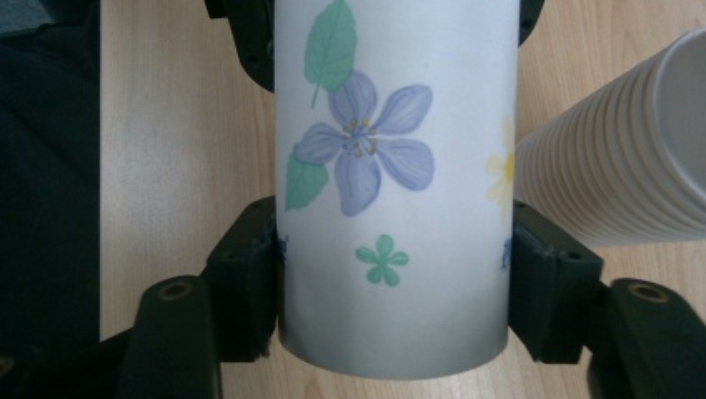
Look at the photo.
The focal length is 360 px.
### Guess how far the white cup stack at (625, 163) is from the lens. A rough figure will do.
12 cm

